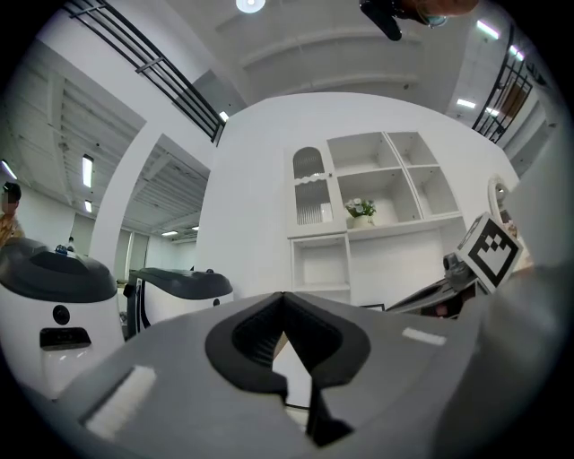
The actual distance between the spot at (196, 155) and the spot at (290, 211) is close to 154.5 cm.
The spot at (335, 295) is at a depth of 74.8 cm.
Of the spot at (197, 289) and the spot at (227, 108), nearest the camera position is the spot at (197, 289).
By my estimate, the spot at (191, 275) is 58.4 cm from the camera.
The depth gap between the spot at (290, 211) and the farther spot at (196, 155) is 67.1 cm.
The distance from the camera to the spot at (289, 218) is 71.5 cm.
In the real scene, the spot at (227, 108) and the spot at (289, 218) are separated by 424.3 cm, point to point.
